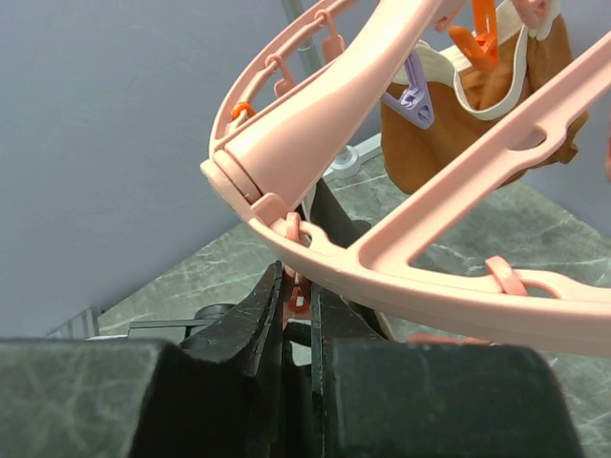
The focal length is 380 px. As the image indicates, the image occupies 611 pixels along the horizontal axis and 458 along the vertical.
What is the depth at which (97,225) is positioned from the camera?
0.58m

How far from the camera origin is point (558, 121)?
101 mm

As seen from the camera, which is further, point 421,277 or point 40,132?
point 40,132

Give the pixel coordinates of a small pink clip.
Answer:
[301, 303]

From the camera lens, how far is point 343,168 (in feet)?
2.18

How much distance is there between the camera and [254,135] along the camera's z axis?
0.409 feet

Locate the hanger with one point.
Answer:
(316, 143)

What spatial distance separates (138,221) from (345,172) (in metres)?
0.36

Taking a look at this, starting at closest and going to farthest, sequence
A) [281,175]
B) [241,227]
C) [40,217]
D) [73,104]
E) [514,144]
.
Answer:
[514,144] → [281,175] → [73,104] → [40,217] → [241,227]

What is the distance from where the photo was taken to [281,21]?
0.52 metres

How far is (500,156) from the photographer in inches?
3.96

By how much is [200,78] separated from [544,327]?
0.54 meters

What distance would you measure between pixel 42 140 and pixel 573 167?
68.1 centimetres

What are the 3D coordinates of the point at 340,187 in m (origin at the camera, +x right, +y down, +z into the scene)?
(0.049, -0.070, 0.668)

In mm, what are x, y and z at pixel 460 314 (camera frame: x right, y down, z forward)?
(32, 19, 82)

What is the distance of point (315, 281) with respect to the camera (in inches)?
4.21

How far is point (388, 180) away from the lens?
64.5 centimetres

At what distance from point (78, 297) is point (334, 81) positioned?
691 millimetres

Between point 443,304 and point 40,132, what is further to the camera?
point 40,132

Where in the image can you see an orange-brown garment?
(430,143)
